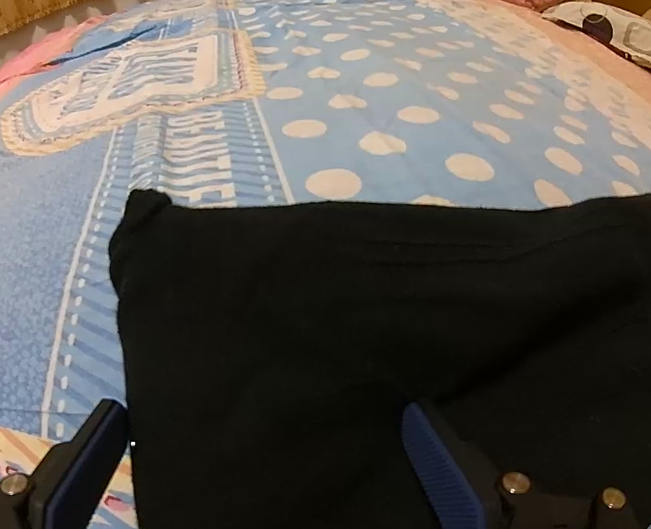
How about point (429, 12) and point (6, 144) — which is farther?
point (429, 12)

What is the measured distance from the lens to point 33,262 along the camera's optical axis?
0.599ft

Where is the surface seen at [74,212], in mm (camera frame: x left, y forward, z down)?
(160, 211, -38)

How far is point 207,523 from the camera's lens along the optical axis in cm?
8.4

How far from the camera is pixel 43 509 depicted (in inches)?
1.84

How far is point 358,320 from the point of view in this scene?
0.372ft

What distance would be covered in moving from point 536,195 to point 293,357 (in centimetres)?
18.6

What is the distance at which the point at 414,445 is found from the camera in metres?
0.096

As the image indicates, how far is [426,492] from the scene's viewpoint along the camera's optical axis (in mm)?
85

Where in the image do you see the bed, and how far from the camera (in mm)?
[401,119], 273 mm

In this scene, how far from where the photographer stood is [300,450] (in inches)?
3.86

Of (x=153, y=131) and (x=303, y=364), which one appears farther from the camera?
(x=153, y=131)

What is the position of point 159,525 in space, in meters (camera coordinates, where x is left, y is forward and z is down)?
(0.044, 0.083, 0.073)

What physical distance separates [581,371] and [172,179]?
0.781 ft

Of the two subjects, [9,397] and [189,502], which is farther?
[9,397]

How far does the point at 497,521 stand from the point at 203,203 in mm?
199

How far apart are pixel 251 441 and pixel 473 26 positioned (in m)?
0.683

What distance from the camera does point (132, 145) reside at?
0.855ft

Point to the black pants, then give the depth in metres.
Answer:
[369, 347], 0.112 metres
